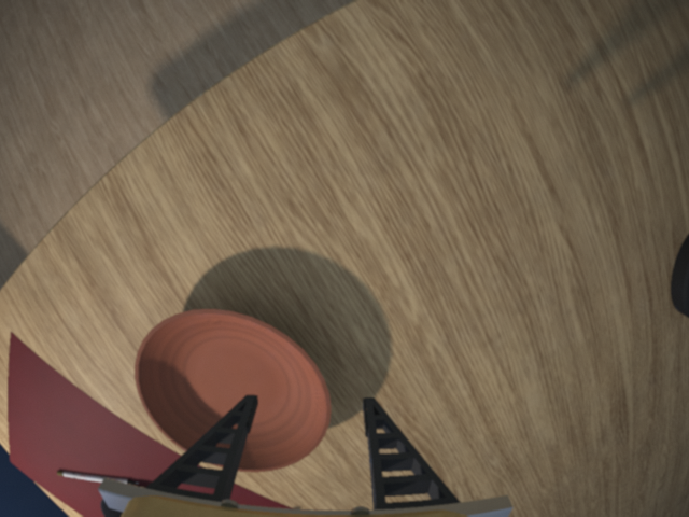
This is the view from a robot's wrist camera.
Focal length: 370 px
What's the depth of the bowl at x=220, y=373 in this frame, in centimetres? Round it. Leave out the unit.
26
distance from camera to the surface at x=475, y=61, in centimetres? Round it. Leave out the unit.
20
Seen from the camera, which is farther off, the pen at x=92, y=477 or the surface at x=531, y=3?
pen at x=92, y=477
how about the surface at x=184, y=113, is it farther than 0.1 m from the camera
yep
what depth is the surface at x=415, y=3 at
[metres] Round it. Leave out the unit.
0.19
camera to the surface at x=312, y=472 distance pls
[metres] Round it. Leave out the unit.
0.29
